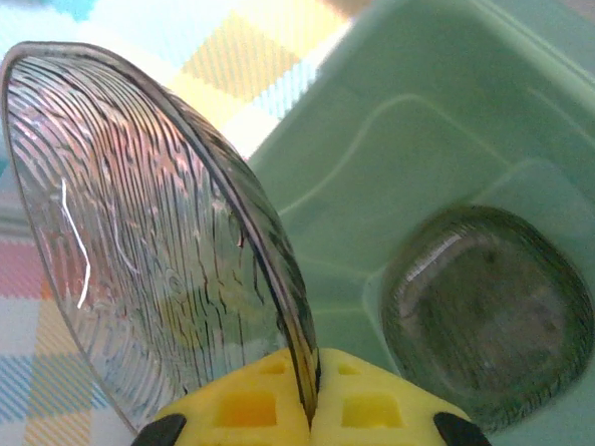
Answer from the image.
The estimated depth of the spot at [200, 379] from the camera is 14.3 cm.
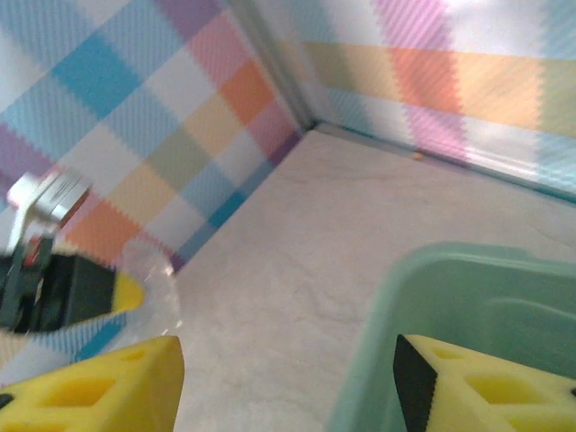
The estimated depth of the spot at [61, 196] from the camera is 28.9 cm.
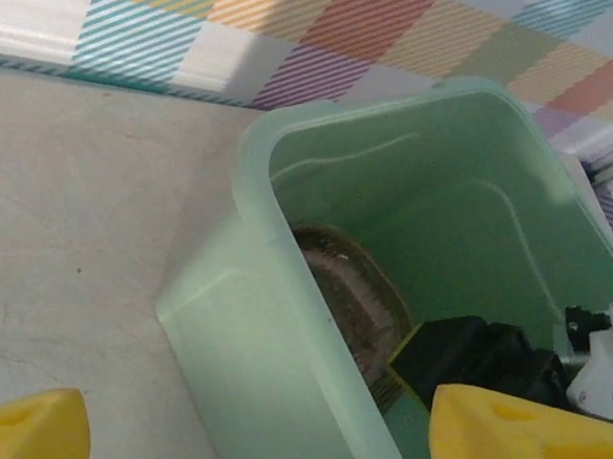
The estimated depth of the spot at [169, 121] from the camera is 46.6 cm.
